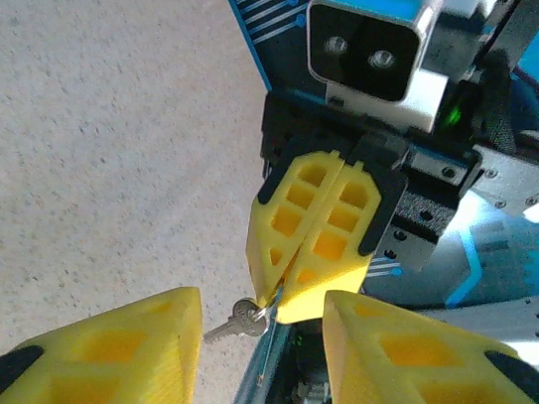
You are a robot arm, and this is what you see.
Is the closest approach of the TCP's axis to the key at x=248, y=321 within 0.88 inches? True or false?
False
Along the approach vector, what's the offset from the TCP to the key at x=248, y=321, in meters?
Approximately 0.037 meters
